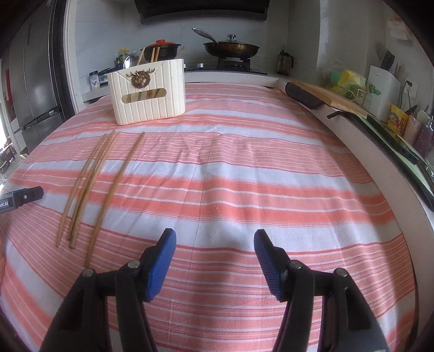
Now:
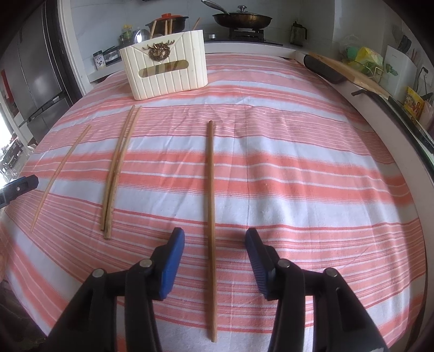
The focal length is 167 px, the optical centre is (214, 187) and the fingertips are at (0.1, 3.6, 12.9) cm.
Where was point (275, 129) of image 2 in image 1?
[239, 155]
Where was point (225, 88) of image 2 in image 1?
[199, 117]
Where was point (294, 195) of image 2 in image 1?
[247, 219]
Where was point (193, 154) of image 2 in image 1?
[155, 178]
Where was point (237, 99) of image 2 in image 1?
[208, 127]
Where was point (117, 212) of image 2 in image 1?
[82, 226]
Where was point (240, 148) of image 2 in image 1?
[199, 173]
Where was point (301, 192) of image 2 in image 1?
[255, 216]
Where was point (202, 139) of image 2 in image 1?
[165, 165]
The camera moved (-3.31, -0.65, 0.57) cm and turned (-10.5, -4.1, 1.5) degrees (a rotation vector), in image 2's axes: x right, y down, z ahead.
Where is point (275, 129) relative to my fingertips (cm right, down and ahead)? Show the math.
In image 1: (239, 155)
Lens distortion: too large to triangulate
Estimated depth ≈ 19.9 cm
Right of the camera ≈ 8.1 cm
Down from the camera ≈ -7.6 cm
From the fingertips = (right, down, depth) - fingertips = (8.1, -7.6, 19.9) - (0.1, 3.6, 12.9) = (8.0, -11.2, 7.0) cm
If I closed now, would that point be between the fingertips? no
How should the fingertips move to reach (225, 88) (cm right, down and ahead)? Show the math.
In image 1: (199, 117)
Lens distortion: too large to triangulate
Estimated depth ≈ 27.5 cm
Right of the camera ≈ 2.1 cm
Down from the camera ≈ -18.6 cm
From the fingertips = (right, down, depth) - fingertips = (2.1, -18.6, 27.5) - (0.1, 3.6, 12.9) = (2.0, -22.2, 14.6) cm
If I closed now, would that point be between the fingertips? no
